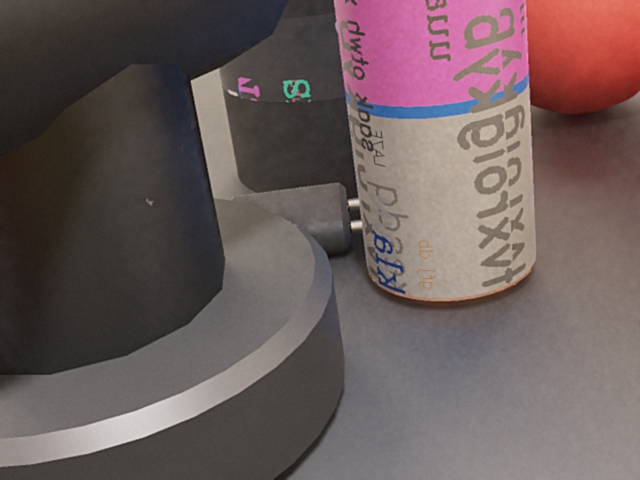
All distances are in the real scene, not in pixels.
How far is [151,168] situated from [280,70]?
15.2cm

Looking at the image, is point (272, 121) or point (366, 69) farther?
point (272, 121)

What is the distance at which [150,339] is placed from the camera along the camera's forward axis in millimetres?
231

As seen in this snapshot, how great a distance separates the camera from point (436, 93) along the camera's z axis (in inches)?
10.42

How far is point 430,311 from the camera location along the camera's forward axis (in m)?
0.30

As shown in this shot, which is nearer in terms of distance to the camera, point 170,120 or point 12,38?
point 12,38

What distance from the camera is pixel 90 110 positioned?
20.6 centimetres

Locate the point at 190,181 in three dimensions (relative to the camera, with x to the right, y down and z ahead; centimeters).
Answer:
(-3.0, -1.4, 23.4)

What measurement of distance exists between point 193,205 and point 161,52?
0.04 m

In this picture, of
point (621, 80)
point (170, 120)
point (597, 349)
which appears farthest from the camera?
point (621, 80)

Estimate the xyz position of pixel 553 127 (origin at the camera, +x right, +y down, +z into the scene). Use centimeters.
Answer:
(9.8, -4.7, 41.9)

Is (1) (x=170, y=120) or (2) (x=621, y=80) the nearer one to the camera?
(1) (x=170, y=120)

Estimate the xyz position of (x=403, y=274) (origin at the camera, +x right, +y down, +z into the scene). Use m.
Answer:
(0.025, 0.010, 0.294)

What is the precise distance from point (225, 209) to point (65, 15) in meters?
0.12

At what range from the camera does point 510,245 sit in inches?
11.41

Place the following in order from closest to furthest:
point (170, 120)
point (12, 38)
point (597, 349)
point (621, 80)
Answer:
point (12, 38)
point (170, 120)
point (597, 349)
point (621, 80)

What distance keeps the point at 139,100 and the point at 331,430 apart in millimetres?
96

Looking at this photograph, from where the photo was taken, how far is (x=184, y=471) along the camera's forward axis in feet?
0.70

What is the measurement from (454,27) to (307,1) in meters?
0.10

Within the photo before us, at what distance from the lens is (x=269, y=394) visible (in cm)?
22.2

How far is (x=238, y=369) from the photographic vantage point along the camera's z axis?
21.8cm

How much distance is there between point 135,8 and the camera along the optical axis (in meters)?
0.20

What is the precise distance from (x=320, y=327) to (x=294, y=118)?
0.15 metres
